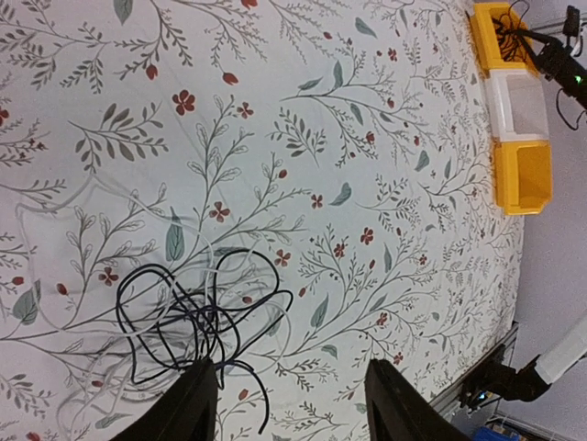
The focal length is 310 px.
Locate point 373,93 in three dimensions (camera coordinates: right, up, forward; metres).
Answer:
(0.082, 0.121, 0.286)

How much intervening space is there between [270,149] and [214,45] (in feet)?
0.293

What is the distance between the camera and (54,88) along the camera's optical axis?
14.6 cm

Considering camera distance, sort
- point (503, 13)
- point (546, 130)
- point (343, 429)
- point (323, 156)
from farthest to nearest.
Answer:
1. point (546, 130)
2. point (503, 13)
3. point (343, 429)
4. point (323, 156)

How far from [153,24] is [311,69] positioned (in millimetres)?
133

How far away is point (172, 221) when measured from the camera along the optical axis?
0.639 feet

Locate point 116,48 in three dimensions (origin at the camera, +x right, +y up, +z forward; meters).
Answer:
(-0.115, 0.110, 0.163)

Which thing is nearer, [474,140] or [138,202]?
[138,202]

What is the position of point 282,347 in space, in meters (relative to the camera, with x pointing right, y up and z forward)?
(-0.007, -0.110, 0.246)

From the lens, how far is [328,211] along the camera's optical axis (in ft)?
0.861

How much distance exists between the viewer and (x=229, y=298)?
219mm

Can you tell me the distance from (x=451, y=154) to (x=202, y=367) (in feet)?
1.286

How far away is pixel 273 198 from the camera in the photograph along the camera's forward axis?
23.4cm

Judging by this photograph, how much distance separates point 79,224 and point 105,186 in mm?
29

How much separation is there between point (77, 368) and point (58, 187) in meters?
0.120

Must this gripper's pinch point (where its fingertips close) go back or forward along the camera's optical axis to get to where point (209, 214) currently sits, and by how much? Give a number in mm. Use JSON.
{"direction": "forward", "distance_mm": 114}

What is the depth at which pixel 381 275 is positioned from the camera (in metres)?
0.304

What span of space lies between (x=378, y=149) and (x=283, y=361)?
21.4 centimetres

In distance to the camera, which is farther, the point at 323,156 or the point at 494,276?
the point at 494,276

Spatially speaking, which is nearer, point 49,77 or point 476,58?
point 49,77

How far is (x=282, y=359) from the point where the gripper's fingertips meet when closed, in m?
0.168

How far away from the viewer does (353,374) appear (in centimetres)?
29.5

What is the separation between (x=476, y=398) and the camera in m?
0.502

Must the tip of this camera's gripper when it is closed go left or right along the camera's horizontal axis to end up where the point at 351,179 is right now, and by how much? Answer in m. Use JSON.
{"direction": "right", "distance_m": 0.054}

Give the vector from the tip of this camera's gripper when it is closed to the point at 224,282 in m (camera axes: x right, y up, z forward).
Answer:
(-0.048, 0.005, 0.123)

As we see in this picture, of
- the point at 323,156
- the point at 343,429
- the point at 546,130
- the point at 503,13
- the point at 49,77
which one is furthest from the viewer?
the point at 546,130

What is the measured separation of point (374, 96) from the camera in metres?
0.287
